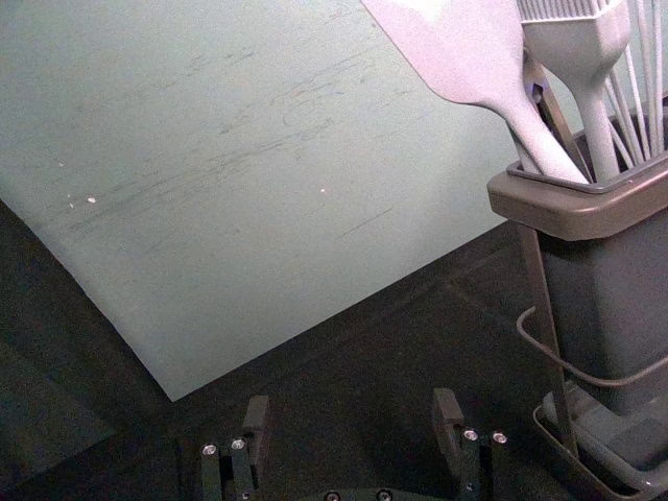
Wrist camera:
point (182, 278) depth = 67 cm
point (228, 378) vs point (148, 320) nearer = Point (228, 378)
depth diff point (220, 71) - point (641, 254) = 44 cm
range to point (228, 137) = 63 cm
